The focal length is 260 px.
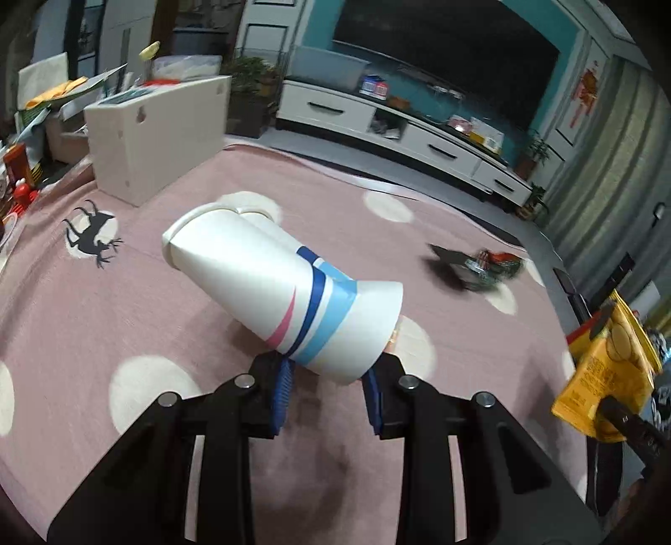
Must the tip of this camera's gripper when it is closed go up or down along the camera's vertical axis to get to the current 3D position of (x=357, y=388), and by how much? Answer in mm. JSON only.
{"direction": "down", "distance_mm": 50}

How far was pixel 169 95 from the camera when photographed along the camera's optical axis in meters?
0.189

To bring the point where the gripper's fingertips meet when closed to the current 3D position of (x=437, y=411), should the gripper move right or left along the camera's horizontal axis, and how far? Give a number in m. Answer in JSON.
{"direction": "right", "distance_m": 0.032}

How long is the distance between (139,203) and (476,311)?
1.308ft

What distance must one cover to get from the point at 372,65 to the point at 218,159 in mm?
1716

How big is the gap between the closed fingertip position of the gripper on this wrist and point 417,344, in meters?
0.114

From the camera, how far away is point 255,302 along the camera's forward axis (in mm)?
83

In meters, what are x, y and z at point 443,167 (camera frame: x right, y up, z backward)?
(0.839, 0.732, -1.598)

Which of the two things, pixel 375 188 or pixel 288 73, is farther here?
pixel 288 73

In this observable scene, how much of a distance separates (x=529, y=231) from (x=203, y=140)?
247.6 cm

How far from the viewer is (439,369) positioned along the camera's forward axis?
7.63 inches

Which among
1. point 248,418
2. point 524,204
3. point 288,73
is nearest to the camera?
point 248,418

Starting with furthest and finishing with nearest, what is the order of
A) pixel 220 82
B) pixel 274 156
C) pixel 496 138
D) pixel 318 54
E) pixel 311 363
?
pixel 496 138 > pixel 318 54 > pixel 274 156 > pixel 220 82 > pixel 311 363

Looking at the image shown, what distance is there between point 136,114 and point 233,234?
215 millimetres

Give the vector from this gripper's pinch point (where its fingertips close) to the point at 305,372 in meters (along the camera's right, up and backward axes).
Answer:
(-0.014, -0.036, -0.038)

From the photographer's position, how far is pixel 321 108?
1.424m

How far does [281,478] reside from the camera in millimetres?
115

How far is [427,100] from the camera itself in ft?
4.869

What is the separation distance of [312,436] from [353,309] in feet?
0.352

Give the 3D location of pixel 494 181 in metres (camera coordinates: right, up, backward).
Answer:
(1.298, 0.677, -1.587)

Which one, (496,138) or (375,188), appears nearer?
(375,188)

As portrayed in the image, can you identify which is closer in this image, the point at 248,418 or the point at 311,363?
the point at 248,418

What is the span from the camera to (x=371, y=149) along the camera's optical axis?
1.623 m

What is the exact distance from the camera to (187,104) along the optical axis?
225mm

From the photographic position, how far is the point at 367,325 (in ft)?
0.279

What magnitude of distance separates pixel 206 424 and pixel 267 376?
28 millimetres

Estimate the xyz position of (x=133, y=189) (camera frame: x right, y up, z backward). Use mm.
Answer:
(-206, 87, -211)
